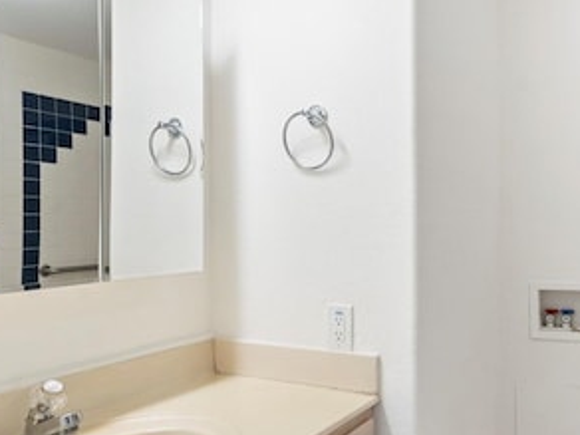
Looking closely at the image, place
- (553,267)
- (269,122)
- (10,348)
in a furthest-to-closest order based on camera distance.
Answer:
1. (553,267)
2. (269,122)
3. (10,348)

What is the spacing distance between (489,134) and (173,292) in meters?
1.19

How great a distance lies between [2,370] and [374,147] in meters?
0.95

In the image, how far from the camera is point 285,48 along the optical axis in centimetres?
167

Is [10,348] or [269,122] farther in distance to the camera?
[269,122]

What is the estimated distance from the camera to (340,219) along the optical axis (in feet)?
5.09

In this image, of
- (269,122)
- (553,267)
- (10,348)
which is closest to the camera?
(10,348)

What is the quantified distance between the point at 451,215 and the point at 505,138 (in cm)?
63

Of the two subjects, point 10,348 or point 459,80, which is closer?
point 10,348

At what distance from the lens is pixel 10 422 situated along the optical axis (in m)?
1.32

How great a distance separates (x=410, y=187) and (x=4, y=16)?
3.10 ft

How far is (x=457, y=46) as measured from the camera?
5.69ft

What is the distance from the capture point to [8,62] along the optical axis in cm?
140

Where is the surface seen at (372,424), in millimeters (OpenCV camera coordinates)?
(214, 529, 1447)

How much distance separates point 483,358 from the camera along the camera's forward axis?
1930 mm

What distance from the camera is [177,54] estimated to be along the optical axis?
173 centimetres

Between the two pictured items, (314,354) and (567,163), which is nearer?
(314,354)

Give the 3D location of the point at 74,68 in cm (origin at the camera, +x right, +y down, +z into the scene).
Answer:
(-48, -34, 151)

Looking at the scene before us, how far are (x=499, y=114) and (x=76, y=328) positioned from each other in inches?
61.8

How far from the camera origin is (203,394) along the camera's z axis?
61.9 inches

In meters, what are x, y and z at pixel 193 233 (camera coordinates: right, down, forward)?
(-0.26, 0.05, 1.75)

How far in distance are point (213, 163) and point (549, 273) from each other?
4.06 feet

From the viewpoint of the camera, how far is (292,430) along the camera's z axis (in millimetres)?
1267
